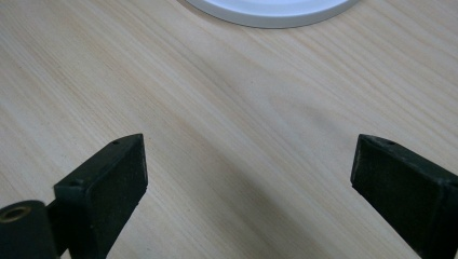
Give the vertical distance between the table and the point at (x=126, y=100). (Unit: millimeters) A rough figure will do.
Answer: 0 mm.
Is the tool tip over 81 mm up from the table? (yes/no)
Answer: No.
